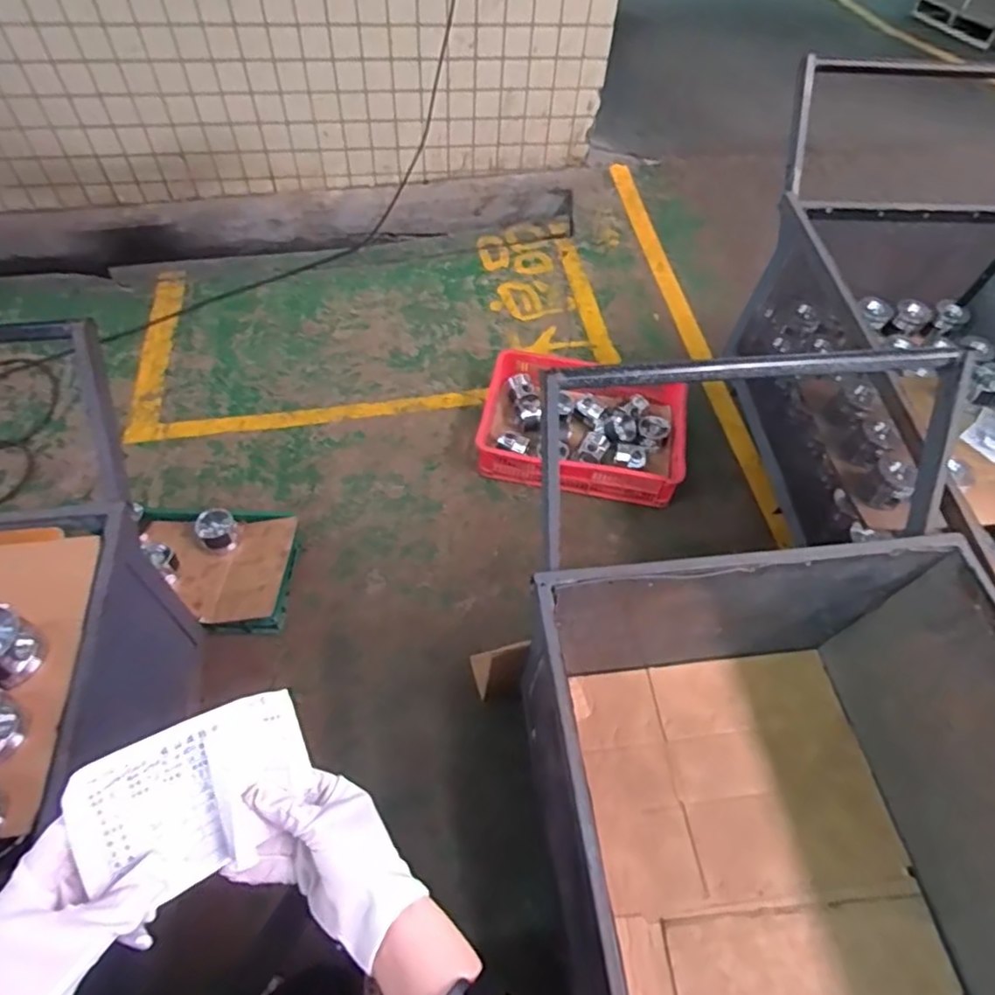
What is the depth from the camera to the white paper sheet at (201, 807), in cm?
40.9
